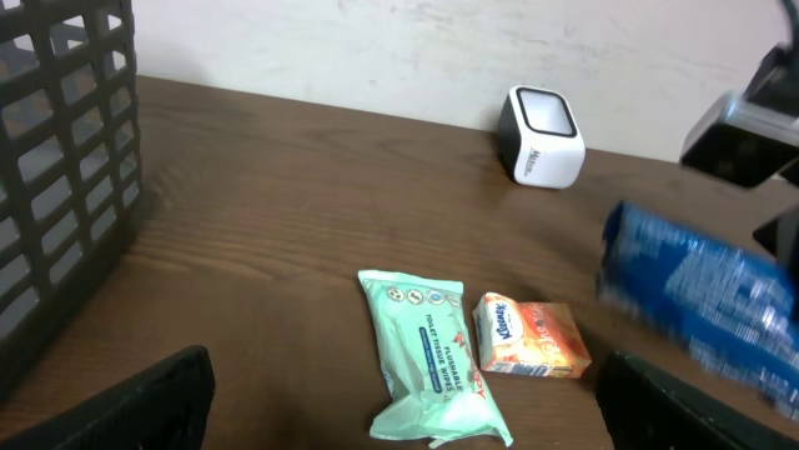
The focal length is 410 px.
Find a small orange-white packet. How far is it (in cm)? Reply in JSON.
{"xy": [531, 344], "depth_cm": 27.6}
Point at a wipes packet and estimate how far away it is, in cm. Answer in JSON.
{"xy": [442, 408], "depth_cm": 23.0}
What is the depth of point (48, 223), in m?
0.206
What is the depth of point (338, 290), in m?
0.318
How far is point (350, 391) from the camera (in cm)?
25.5
